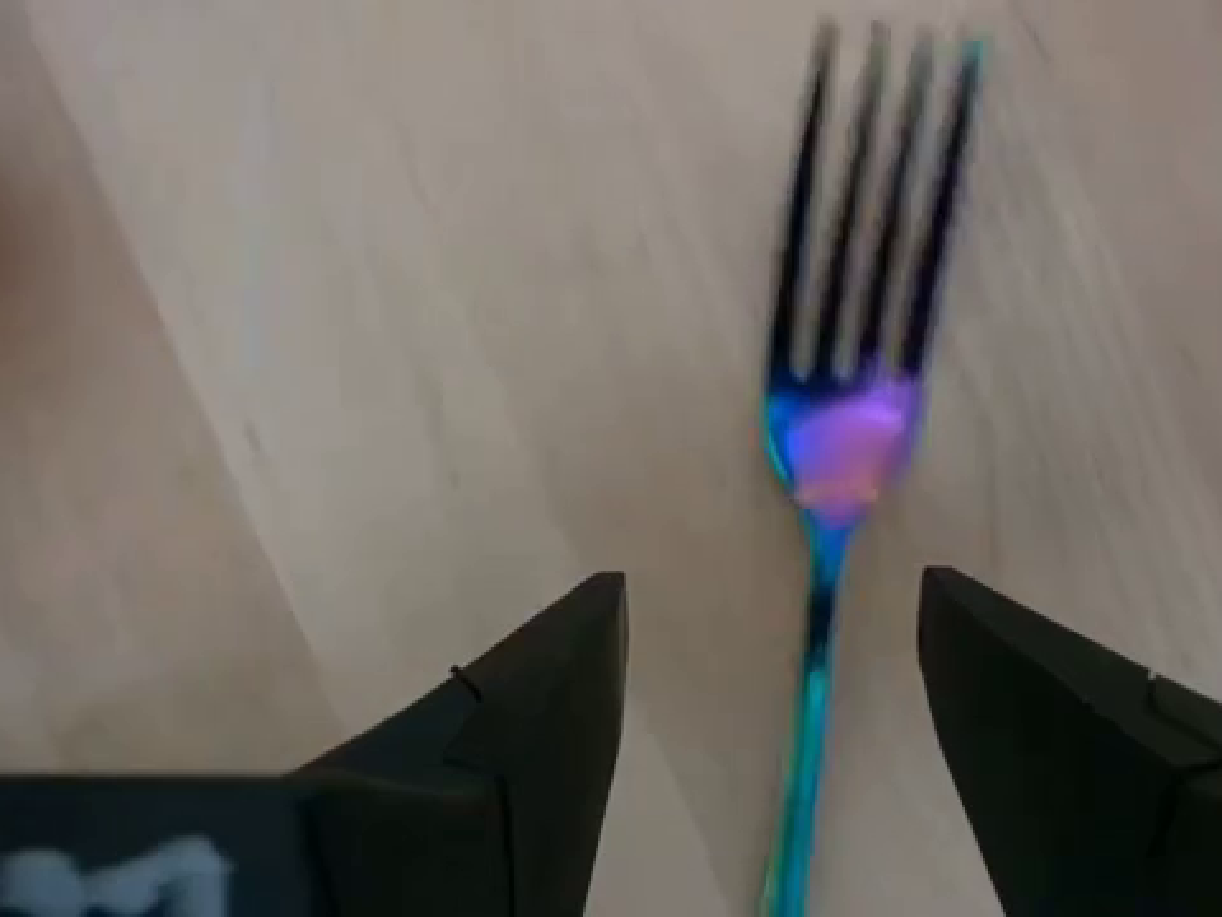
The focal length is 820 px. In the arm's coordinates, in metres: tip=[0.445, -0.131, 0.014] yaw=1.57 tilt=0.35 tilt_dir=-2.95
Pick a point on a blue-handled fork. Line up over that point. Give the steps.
Blue-handled fork: pixel (821, 459)
Where the gripper would land: (770, 581)
Error right in the image ≈ 0.007 m
Error up in the image ≈ 0.018 m
Image right, in the arm's axes = (cos(yaw), sin(yaw)) = (cos(1.57), sin(1.57)) = (0.001, 1.000)
Image up, in the arm's axes = (-sin(yaw), cos(yaw)) = (-1.000, 0.001)
Move = error right · image right + error up · image up = 0.007 · (0.001, 1.000) + 0.018 · (-1.000, 0.001) = (-0.018, 0.007) m
Target = tip + move = (0.445, -0.131) + (-0.018, 0.007) = (0.427, -0.124) m
Distance to move = √((-0.018)² + 0.007²) = 0.019 m
Already lined up (within 0.02 m)? 0.019 < 0.02, so yes
